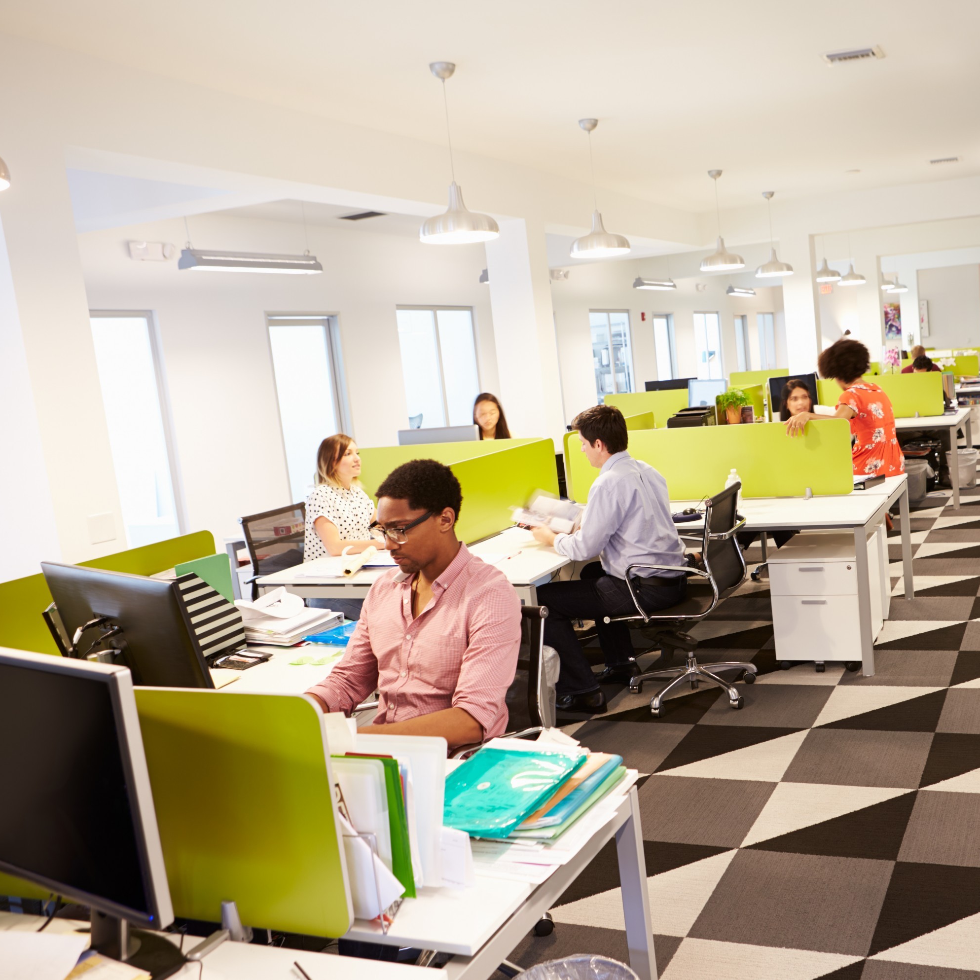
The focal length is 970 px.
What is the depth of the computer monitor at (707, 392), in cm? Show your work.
Edges: (687, 388), (727, 388)
True size ≈ 37.4 cm
Size in pixels = 727 - 687 = 40 px
Distance from the camera = focal length · true size / size in pixels = 970 · 37.4 / 40 = 907.0 cm
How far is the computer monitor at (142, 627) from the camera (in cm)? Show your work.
Edges: (42, 564), (211, 686)
True size ≈ 41.7 cm
Size in pixels = √((211 - 42)² + (686 - 564)²) = 208 px
Distance from the camera = focal length · true size / size in pixels = 970 · 41.7 / 208 = 194.5 cm
